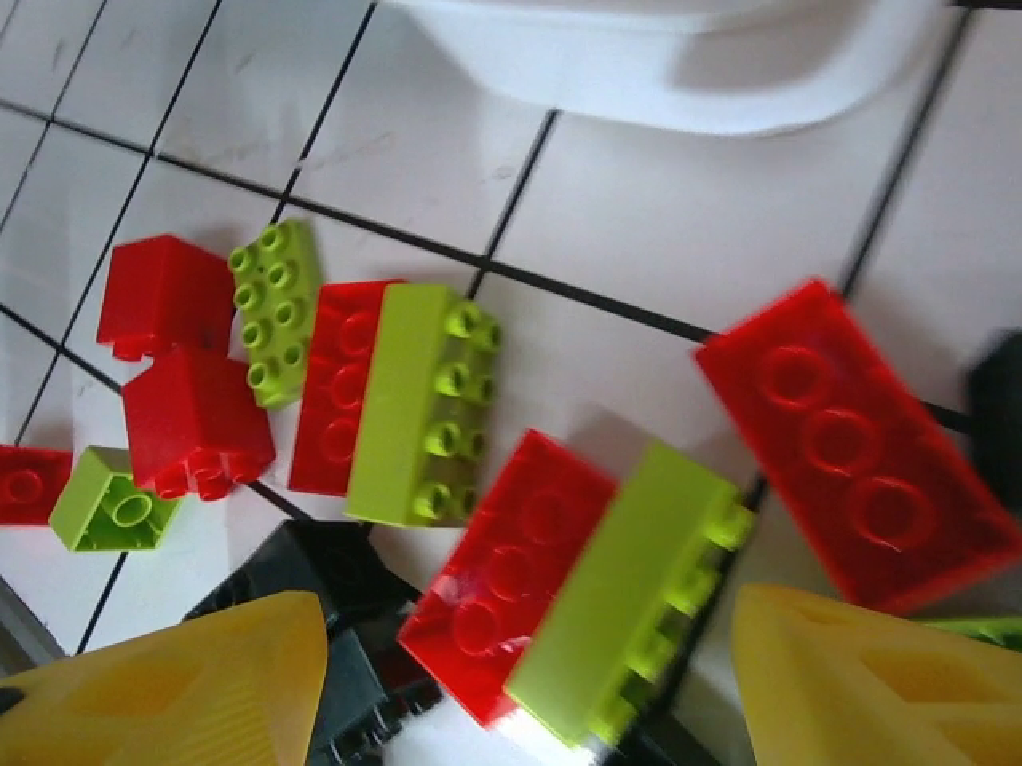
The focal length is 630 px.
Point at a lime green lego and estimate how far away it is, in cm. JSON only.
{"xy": [431, 390], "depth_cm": 16.3}
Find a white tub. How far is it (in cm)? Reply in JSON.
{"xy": [719, 67], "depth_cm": 13.4}
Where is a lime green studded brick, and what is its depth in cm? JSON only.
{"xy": [278, 280], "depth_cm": 22.2}
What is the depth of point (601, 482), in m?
0.147
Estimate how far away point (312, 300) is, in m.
0.216
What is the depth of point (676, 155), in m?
0.178
